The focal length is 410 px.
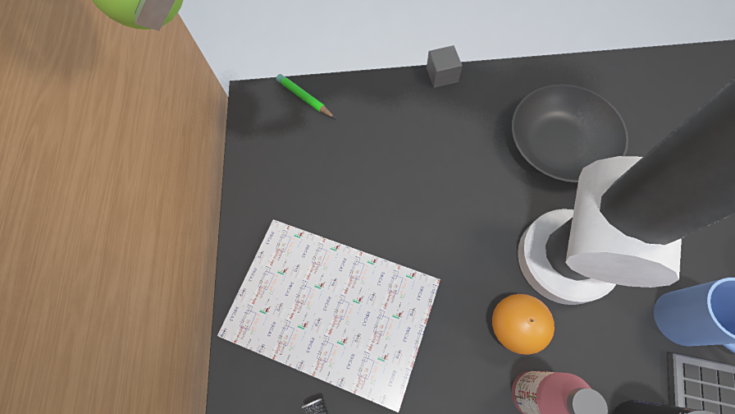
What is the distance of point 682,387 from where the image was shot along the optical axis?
0.48 metres

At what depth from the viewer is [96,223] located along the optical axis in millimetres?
370

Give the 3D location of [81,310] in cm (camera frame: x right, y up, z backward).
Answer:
(-24.2, -8.8, -34.4)

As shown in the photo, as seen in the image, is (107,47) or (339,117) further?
(339,117)

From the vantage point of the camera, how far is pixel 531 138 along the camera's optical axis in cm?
62.1

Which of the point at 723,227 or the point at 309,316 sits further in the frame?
the point at 723,227

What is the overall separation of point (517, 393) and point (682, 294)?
231 mm

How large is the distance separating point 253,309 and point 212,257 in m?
0.14

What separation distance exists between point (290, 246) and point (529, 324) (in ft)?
1.04

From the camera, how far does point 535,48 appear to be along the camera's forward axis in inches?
60.73

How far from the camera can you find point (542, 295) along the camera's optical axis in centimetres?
53.6

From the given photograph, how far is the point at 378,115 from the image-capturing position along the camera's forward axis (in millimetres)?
652

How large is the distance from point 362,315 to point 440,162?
25.7 cm

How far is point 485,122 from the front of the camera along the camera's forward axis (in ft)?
2.10

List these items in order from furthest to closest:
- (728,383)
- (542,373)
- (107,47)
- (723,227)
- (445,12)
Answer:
(445,12)
(723,227)
(728,383)
(542,373)
(107,47)

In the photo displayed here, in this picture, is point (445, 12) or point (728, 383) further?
point (445, 12)

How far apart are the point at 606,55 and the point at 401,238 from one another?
46.7 cm

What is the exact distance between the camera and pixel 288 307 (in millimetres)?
532

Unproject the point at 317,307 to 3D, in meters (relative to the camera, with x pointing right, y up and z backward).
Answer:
(-0.066, -0.131, -0.531)

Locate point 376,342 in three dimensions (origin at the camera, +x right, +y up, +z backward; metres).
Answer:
(0.011, -0.170, -0.512)

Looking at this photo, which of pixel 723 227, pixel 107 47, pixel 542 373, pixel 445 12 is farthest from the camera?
pixel 445 12

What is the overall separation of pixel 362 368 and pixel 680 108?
619mm

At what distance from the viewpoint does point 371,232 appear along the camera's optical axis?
582 millimetres
